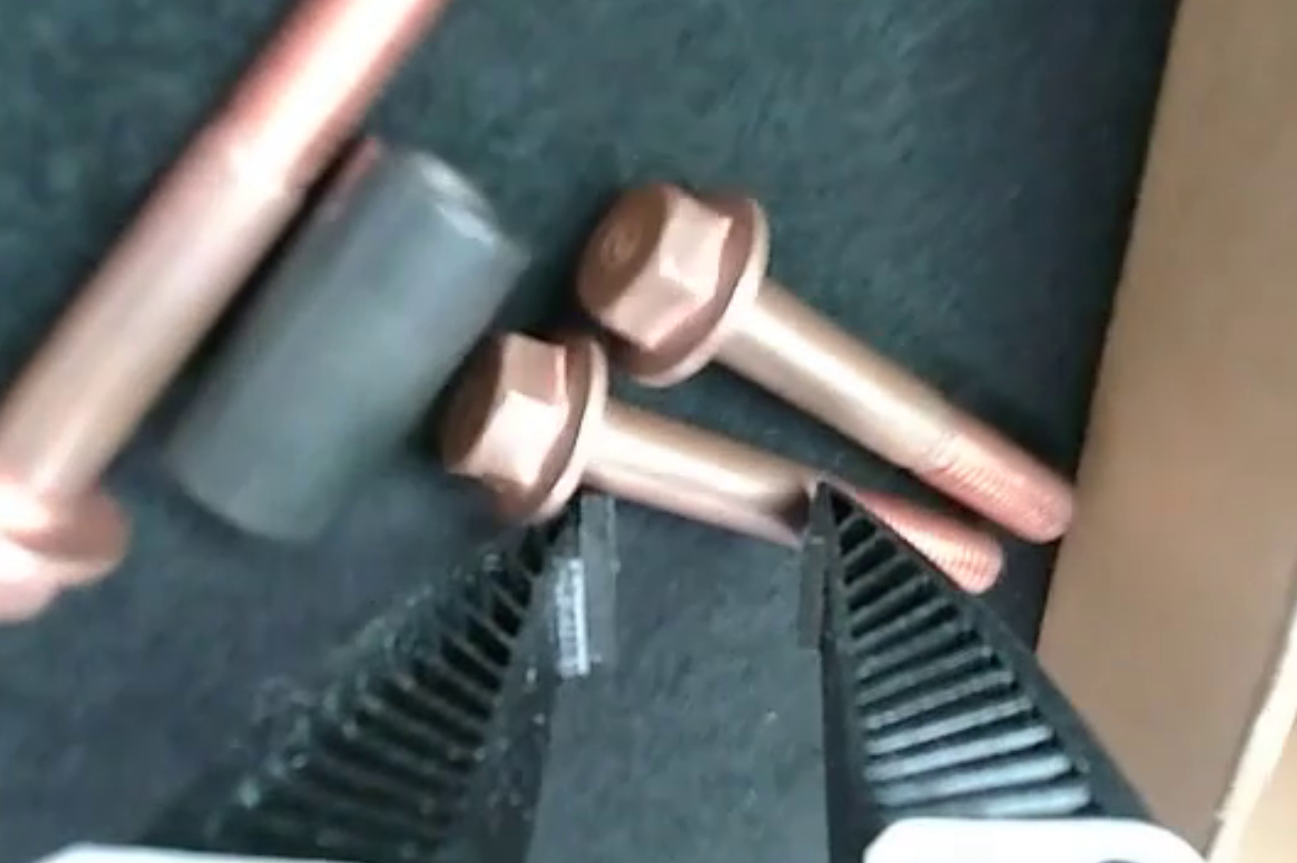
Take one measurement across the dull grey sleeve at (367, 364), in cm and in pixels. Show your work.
True size ≈ 2.3 cm
Opposite edges: (258, 287), (428, 408)
Size in the image = sqrt((428 - 258)^2 + (408 - 287)^2) = 209 px
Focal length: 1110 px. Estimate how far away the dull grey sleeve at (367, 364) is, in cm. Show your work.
Depth = focal length * true size / size in the image = 1110 * 2.3 / 209 = 12.2 cm
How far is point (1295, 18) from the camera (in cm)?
13.0
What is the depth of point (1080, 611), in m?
0.189
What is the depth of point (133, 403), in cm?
12.5
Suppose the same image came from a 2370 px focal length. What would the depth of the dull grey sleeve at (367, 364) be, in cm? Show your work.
Depth = focal length * true size / size in the image = 2370 * 2.3 / 209 = 26.1 cm
